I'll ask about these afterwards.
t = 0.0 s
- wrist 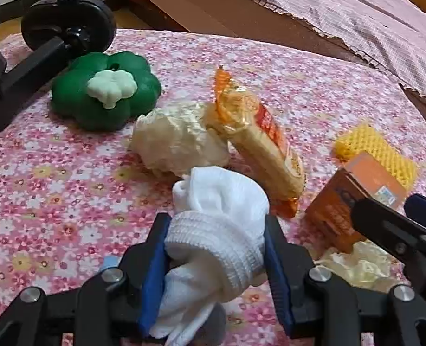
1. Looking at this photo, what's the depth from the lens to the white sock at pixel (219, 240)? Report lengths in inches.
3 inches.
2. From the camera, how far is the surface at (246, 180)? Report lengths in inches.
4 inches.
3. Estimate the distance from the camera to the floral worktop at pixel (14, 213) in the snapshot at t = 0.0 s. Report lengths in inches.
6 inches.
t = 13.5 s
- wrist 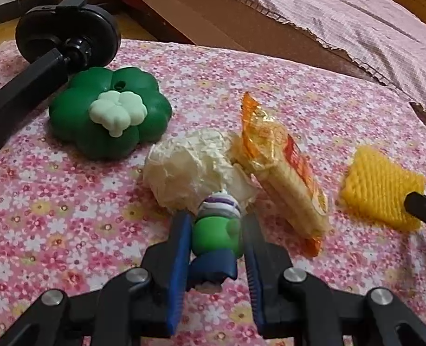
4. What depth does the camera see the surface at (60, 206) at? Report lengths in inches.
6 inches.
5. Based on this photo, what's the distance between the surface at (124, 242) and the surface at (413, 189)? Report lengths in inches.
9 inches.
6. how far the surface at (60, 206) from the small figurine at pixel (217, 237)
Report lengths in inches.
4 inches.
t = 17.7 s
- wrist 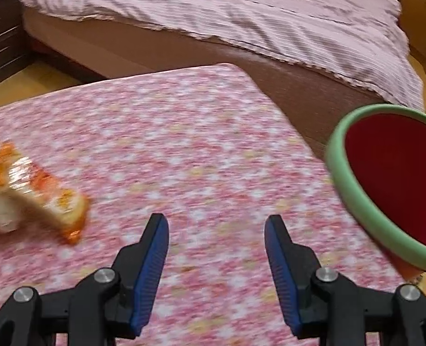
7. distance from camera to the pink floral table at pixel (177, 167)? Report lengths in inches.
11 inches.
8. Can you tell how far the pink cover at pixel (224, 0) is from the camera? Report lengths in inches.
33 inches.
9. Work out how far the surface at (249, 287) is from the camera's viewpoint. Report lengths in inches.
8 inches.
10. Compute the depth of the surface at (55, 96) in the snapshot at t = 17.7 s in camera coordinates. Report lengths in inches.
13 inches.
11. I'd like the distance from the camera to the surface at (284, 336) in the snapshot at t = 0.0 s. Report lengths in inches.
6 inches.
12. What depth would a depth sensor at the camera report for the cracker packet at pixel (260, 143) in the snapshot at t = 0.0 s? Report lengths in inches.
7 inches.
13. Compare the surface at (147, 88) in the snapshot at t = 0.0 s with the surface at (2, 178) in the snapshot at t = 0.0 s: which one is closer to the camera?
The surface at (2, 178) in the snapshot at t = 0.0 s.
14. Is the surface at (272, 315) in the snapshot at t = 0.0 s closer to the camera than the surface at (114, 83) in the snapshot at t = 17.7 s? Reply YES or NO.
YES.
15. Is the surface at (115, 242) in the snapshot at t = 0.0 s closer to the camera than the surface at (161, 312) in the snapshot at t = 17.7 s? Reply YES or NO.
YES.
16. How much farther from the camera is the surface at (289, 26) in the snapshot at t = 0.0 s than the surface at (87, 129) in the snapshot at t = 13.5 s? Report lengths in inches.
23 inches.
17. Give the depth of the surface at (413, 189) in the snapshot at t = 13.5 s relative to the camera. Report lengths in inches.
8 inches.
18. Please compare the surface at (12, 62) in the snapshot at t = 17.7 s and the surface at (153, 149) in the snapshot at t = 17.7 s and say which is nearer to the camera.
The surface at (153, 149) in the snapshot at t = 17.7 s.
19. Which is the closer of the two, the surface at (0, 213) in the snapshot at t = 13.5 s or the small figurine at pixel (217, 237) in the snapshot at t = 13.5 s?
The small figurine at pixel (217, 237) in the snapshot at t = 13.5 s.
